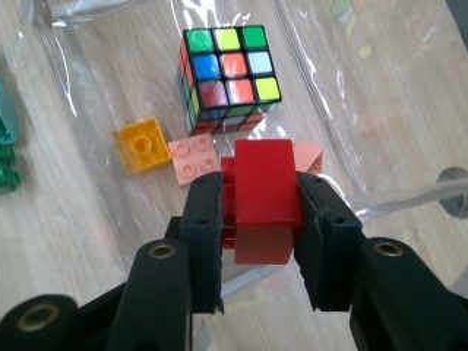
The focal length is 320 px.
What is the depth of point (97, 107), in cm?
23.7
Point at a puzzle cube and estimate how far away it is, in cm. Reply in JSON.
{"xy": [227, 75], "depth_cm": 20.1}
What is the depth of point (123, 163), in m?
0.235
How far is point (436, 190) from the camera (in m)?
0.292
